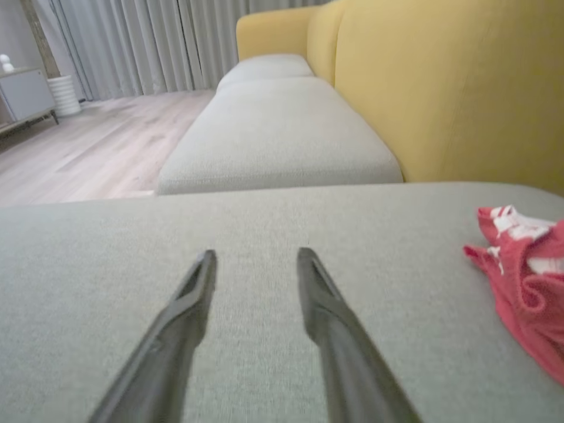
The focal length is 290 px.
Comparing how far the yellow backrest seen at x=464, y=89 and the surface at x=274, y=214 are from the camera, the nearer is the surface at x=274, y=214.
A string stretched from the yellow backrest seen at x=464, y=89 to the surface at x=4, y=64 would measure one hundred twenty-seven inches.
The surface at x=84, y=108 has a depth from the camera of one hundred twenty-one inches.
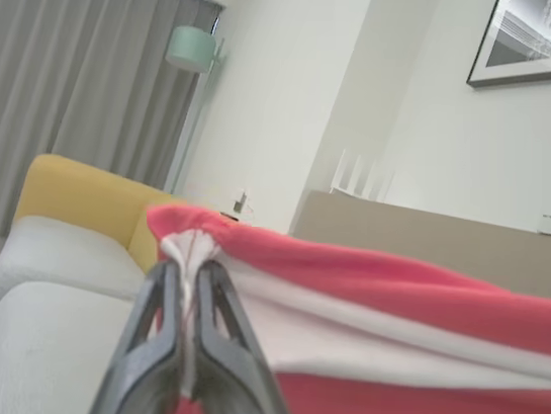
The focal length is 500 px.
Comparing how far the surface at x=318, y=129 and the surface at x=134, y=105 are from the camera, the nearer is the surface at x=318, y=129.
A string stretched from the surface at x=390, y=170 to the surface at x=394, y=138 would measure five inches.
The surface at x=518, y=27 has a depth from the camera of sixty-seven inches.
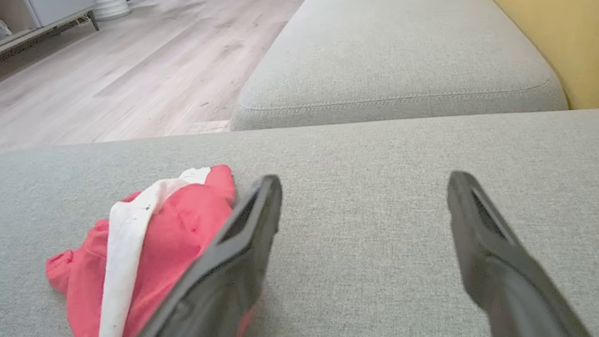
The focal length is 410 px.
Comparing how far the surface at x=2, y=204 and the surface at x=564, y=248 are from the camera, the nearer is the surface at x=564, y=248.
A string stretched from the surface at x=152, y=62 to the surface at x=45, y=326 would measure eighty inches.
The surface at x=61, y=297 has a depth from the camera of fourteen inches.
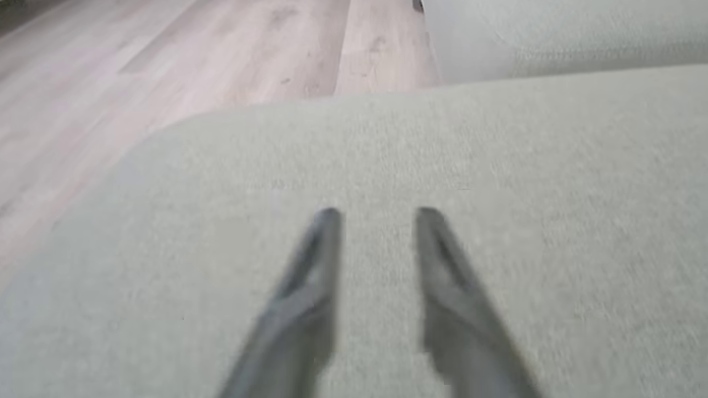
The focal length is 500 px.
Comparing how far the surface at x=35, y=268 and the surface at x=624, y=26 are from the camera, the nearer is the surface at x=35, y=268.
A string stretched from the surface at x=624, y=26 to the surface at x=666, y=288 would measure eighteen inches.
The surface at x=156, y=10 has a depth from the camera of eighty-five inches.
